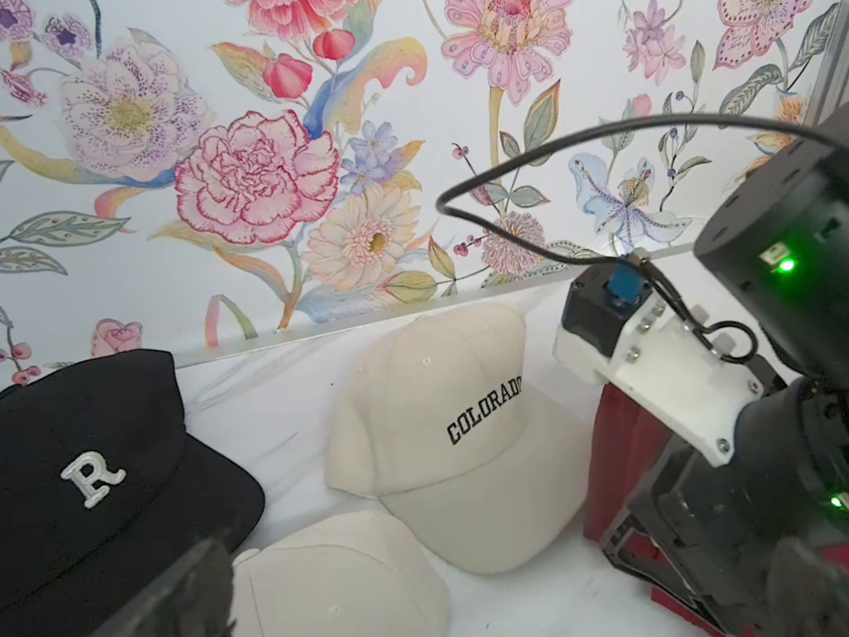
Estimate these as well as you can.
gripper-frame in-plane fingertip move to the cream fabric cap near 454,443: left 3.8 centimeters / down 21.9 centimeters
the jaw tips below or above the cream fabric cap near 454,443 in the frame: below
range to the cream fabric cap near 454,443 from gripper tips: 34.0 centimeters
